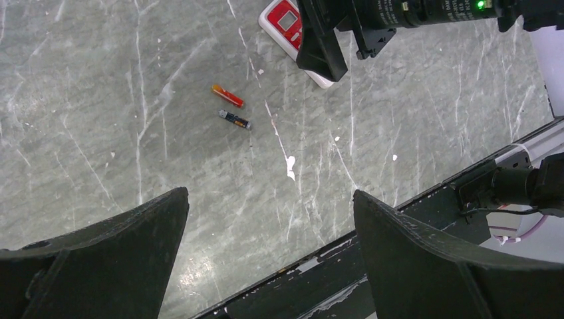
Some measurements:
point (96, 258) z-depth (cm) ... 7.6
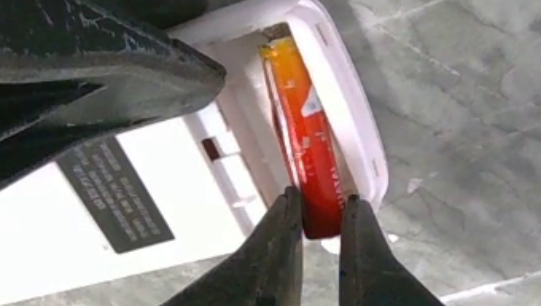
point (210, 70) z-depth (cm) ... 13.4
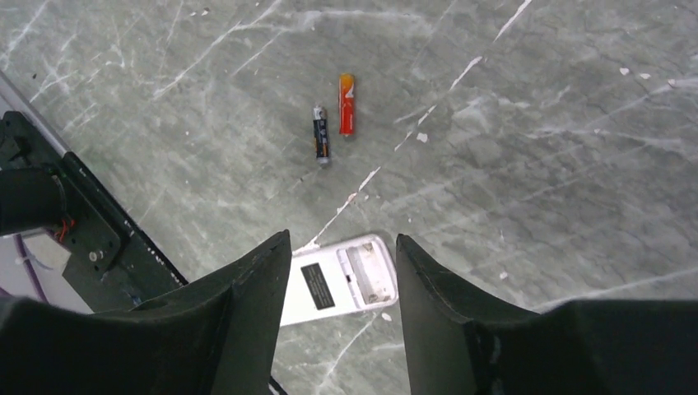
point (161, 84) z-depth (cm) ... 31.8
